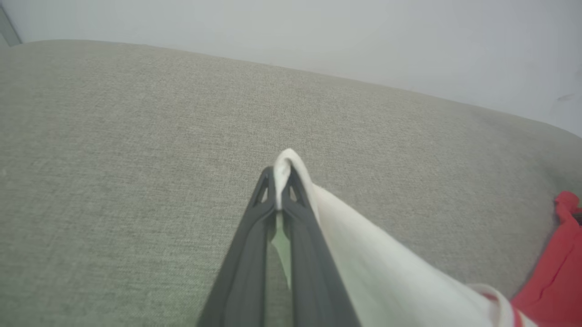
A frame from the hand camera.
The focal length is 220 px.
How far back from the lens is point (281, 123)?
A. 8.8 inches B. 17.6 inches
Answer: A. 8.8 inches
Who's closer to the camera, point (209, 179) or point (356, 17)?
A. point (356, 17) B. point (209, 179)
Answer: B. point (209, 179)
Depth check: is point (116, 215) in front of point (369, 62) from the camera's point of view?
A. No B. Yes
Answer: B. Yes
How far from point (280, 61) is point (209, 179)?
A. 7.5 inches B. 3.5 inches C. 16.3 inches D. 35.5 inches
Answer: C. 16.3 inches
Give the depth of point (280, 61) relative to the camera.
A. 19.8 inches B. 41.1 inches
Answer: A. 19.8 inches
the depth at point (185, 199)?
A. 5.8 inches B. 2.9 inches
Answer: A. 5.8 inches
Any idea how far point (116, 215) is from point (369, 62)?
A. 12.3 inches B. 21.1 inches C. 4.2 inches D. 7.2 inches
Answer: B. 21.1 inches
